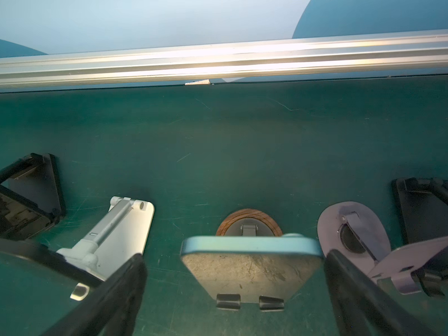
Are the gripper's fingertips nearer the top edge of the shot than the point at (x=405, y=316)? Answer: Yes.
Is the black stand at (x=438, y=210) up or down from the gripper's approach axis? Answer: Down.
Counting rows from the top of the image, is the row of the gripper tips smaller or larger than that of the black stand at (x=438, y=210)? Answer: Larger.
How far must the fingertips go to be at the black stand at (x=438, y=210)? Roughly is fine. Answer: Approximately 12 in.
